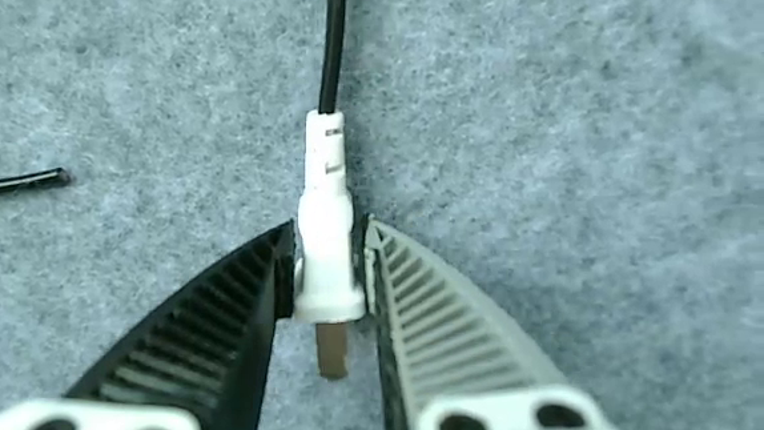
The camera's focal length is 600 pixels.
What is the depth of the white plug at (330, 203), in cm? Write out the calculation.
Actual size ≈ 4.1 cm
Endpoints: (330, 115), (330, 322)
Size in the image = 322 - 115 = 207 px
Depth = focal length · actual size / size in the image = 600 · 4.1 / 207 = 11.9 cm
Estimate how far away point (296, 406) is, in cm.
15.2
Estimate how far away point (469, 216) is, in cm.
12.8
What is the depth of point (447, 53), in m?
0.117
